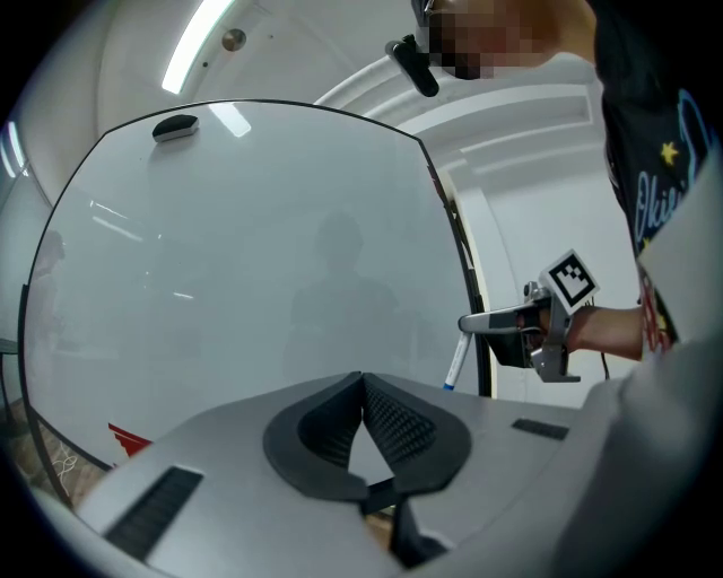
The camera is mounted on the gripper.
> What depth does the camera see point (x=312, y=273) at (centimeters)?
24.3 cm
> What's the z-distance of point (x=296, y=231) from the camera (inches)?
9.8 in
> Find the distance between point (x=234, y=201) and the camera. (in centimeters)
22.2 cm
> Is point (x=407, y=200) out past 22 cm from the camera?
yes
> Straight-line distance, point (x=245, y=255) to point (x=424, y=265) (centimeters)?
30.8 cm
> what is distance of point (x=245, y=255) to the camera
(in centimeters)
21.4 cm
